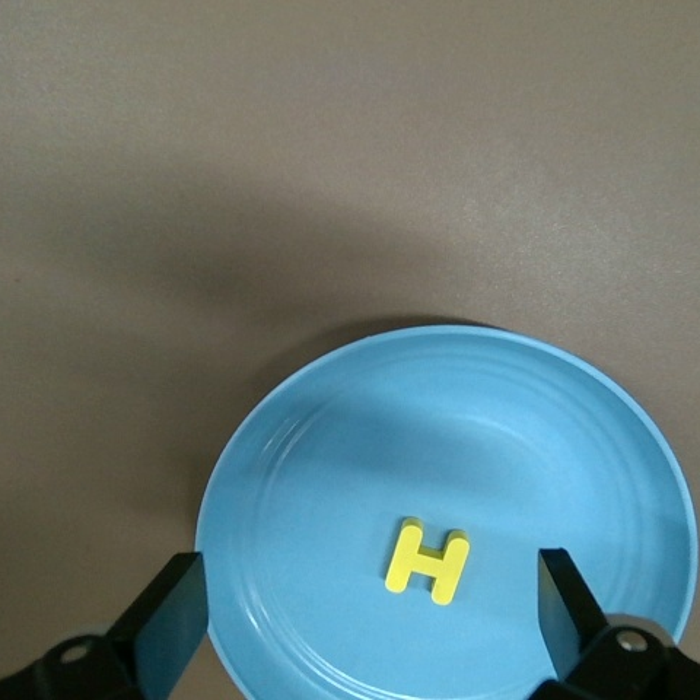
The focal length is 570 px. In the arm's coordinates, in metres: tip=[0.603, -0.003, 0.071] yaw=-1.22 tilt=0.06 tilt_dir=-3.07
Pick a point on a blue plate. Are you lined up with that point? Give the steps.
Blue plate: at (483, 433)
Where the gripper would land: (384, 467)
Error right in the picture ≈ 0.041 m
Error up in the picture ≈ 0.015 m
Picture right, in the arm's axes = (cos(yaw), sin(yaw)) = (cos(-1.22), sin(-1.22)) = (0.344, -0.939)
Picture up, in the arm's axes = (-sin(yaw), cos(yaw)) = (0.939, 0.344)
Move = error right × picture right + error up × picture up = 0.041 × (0.344, -0.939) + 0.015 × (0.939, 0.344) = (0.028, -0.033) m
Goal = tip + move = (0.603, -0.003) + (0.028, -0.033) = (0.631, -0.036) m
Distance to move = √(0.028² + (-0.033)²) = 0.043 m
Lined up (within 0.02 m)? 0.043 ≥ 0.02, so no
